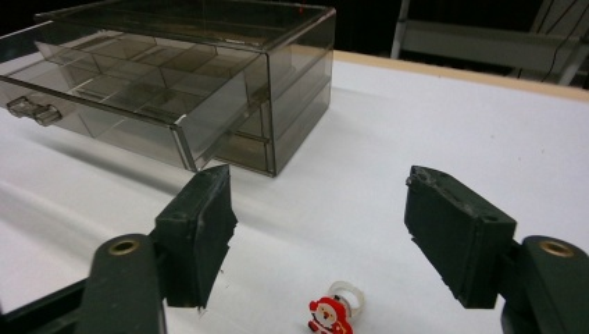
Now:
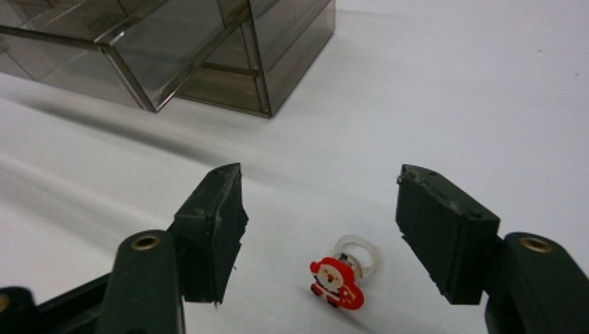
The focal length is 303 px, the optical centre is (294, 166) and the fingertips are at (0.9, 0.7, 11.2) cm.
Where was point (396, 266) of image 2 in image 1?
[378, 309]
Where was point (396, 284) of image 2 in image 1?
[378, 324]
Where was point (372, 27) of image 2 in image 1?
[361, 104]
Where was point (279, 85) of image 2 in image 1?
[284, 150]
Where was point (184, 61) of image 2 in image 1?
[220, 129]
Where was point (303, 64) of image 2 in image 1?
[302, 133]
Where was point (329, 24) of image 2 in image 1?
[325, 99]
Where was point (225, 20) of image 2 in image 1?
[249, 100]
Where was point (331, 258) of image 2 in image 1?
[328, 297]
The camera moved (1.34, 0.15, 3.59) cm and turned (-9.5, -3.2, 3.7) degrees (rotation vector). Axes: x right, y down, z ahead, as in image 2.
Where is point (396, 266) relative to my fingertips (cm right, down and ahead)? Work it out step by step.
In image 1: (378, 309)
Lens distortion: small
With the camera's turn undone = (378, 309) rotated by (9.5, 3.2, -3.7) degrees = (398, 248)
Parallax in y = 248 − 266 = -18 px
Pixels from centre = 248 − 166 = 82 px
Depth = (focal length × move down − pixels from centre × move ahead) ÷ parallax = (303 × 0.15 − 82 × 3.59) ÷ (-18) = (45.45 − 294.38) ÷ (-18) = -248.93 ÷ (-18) = 13.8 cm
Right of the camera = (x − centre x) × depth ÷ focal length = (396 − 294) × 13.8 ÷ 303 = 4.6 cm
Down from the camera = (y − centre y) × depth ÷ focal length = (266 − 166) × 13.8 ÷ 303 = 4.6 cm
From the fingertips = (right, down, depth) − fingertips = (4.6, 4.6, 13.8) − (0.9, 0.7, 11.2) = (3.7, 3.9, 2.6) cm
If I closed now, would that point be between the fingertips? no
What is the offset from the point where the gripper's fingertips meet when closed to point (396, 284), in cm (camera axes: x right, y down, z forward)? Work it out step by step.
In image 1: (378, 324)
Lens distortion: small
With the camera's turn undone = (378, 324) rotated by (9.5, 3.2, -3.7) degrees = (398, 261)
Parallax in y = 261 − 284 = -23 px
Pixels from centre = 261 − 166 = 95 px
Depth = (focal length × move down − pixels from centre × move ahead) ÷ parallax = (303 × 0.15 − 95 × 3.59) ÷ (-23) = (45.45 − 341.05) ÷ (-23) = -295.6 ÷ (-23) = 12.9 cm
Right of the camera = (x − centre x) × depth ÷ focal length = (396 − 294) × 12.9 ÷ 303 = 4.3 cm
Down from the camera = (y − centre y) × depth ÷ focal length = (284 − 166) × 12.9 ÷ 303 = 5.0 cm
From the fingertips = (right, down, depth) − fingertips = (4.3, 5.0, 12.9) − (0.9, 0.7, 11.2) = (3.4, 4.3, 1.7) cm
If I closed now, would that point be between the fingertips? no
